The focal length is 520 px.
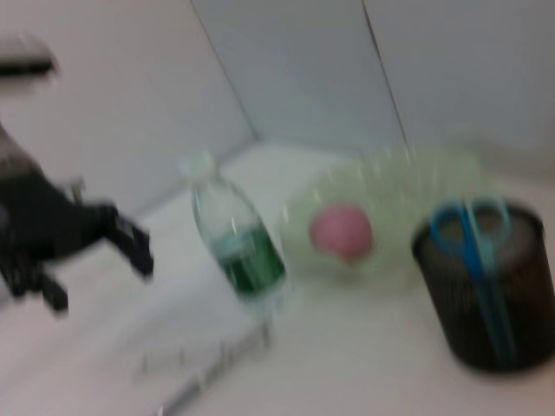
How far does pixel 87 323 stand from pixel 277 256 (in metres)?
0.291

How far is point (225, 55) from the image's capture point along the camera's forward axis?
89.5 cm

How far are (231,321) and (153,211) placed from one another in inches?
15.82

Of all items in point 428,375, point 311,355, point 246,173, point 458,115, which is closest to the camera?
point 428,375

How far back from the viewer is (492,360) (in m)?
0.361

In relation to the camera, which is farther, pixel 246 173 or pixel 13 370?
pixel 246 173

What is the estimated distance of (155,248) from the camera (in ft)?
2.512

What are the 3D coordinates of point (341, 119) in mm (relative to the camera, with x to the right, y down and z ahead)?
(82, -128, 746)

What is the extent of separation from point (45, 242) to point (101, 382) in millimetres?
200

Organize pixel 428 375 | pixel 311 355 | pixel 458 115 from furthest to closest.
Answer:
pixel 458 115 → pixel 311 355 → pixel 428 375

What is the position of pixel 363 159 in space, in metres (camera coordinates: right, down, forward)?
(0.096, -0.059, 0.625)

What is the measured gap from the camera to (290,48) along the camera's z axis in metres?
0.738

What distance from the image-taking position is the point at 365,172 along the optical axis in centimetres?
62.0

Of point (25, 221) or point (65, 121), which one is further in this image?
point (65, 121)

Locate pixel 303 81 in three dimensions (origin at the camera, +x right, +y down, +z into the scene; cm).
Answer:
(3.0, -18.5, 76.1)

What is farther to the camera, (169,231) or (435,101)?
(169,231)

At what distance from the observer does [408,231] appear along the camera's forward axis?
54.5cm

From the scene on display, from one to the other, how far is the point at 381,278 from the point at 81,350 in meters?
0.356

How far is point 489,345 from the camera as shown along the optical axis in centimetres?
35.3

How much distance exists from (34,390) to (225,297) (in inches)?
9.05

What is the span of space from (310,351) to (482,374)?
0.146 metres

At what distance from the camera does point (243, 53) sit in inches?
33.35

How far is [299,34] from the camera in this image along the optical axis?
0.703m
